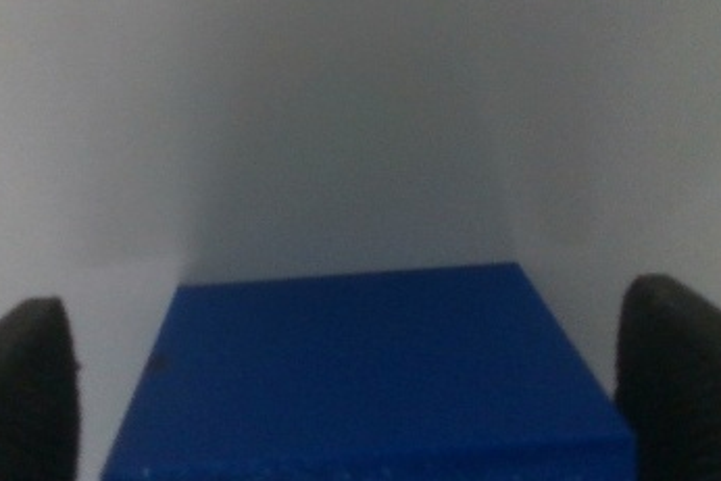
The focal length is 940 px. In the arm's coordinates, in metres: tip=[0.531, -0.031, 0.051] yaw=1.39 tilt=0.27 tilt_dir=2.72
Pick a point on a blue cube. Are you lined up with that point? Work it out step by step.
Blue cube: at (365, 382)
Spot straight below the gripper: (349, 353)
Gap right in the picture ≈ 0.003 m
Gap up in the picture ≈ -0.004 m
Picture right, in the arm's axes = (cos(yaw), sin(yaw)) = (cos(1.39), sin(1.39)) = (0.180, 0.984)
Picture up, in the arm's axes = (-sin(yaw), cos(yaw)) = (-0.984, 0.180)
Move = gap right × picture right + gap up × picture up = 0.003 × (0.180, 0.984) + (-0.004) × (-0.984, 0.180) = (0.004, 0.002) m
Goal = tip + move = (0.531, -0.031) + (0.004, 0.002) = (0.535, -0.029) m
Length of the move = √(0.004² + 0.002²) = 0.004 m
Lined up (within 0.02 m)? 0.004 < 0.02, so yes
